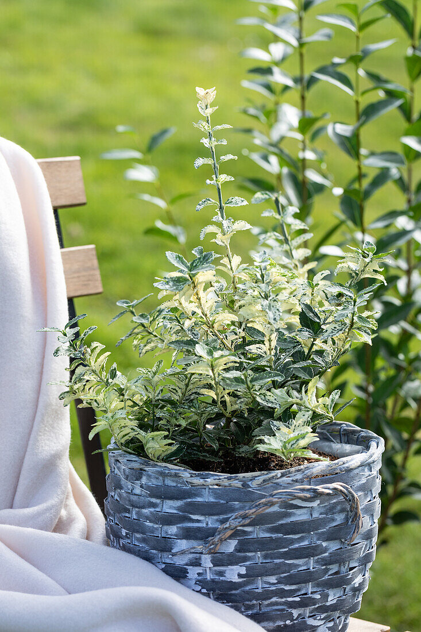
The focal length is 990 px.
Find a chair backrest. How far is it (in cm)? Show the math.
Location: (75, 288)
Opposite edges: (62, 158), (103, 510)
Size in the image = sqrt((103 - 62)^2 + (510 - 158)^2) = 354 px
Real size ≈ 35.0 cm
Distance = focal length * real size / size in the image = 990 * 35.0 / 354 = 97.9 cm
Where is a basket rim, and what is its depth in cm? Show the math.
Location: (271, 476)
Opposite edges: (112, 459), (383, 448)
Size in the image = sqrt((383 - 112)^2 + (459 - 448)^2) = 271 px
Real size ≈ 18.6 cm
Distance = focal length * real size / size in the image = 990 * 18.6 / 271 = 67.9 cm
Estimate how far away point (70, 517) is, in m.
0.844
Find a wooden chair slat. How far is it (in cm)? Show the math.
Location: (81, 271)
Opposite edges: (76, 246), (86, 296)
Size in the image = sqrt((86 - 76)^2 + (296 - 246)^2) = 51 px
Real size ≈ 5.1 cm
Distance = focal length * real size / size in the image = 990 * 5.1 / 51 = 99.0 cm
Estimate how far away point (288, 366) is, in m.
0.716
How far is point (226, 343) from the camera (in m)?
0.708
